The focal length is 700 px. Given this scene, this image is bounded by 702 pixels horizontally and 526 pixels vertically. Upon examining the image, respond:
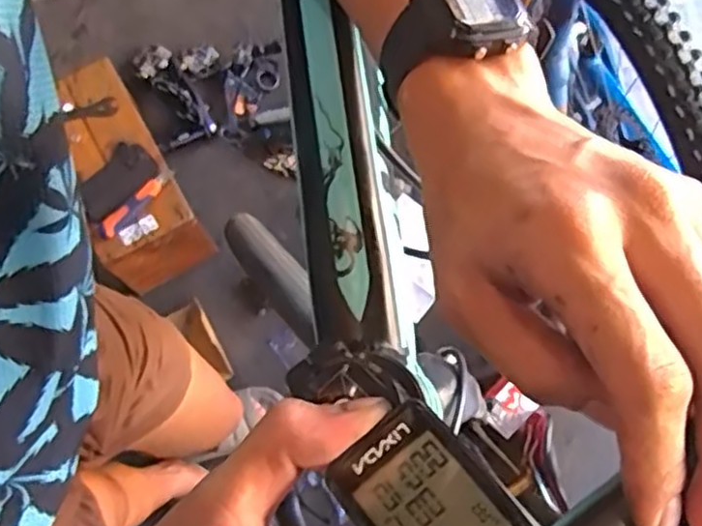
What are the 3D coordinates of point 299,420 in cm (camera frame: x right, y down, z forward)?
(-1.5, 4.7, 20.6)

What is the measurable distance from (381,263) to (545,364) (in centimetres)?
10.4

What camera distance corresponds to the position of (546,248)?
0.638 ft

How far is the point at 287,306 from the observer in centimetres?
55.3

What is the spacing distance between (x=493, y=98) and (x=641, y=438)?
0.13m

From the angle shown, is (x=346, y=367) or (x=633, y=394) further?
(x=346, y=367)

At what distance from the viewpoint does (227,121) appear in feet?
5.40

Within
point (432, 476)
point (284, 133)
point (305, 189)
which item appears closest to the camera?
point (432, 476)

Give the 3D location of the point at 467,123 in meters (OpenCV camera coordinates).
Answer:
(0.041, -0.049, 0.252)

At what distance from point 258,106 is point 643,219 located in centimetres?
153.9

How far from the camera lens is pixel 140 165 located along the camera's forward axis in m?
1.39

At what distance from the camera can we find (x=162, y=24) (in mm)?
1794

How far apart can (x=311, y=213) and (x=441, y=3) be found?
10.1cm

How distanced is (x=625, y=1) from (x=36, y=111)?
732 mm

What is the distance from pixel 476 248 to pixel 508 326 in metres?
0.03

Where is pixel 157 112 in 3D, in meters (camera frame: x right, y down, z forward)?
(-0.443, -0.339, 1.652)

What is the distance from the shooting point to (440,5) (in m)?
0.27

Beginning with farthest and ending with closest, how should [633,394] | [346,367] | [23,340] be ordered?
[23,340], [346,367], [633,394]

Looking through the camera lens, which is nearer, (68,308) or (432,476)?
(432,476)

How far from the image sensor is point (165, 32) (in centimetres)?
177.9

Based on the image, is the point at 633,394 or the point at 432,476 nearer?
the point at 633,394

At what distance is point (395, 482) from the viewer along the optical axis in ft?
0.67

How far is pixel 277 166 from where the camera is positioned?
164.6 cm
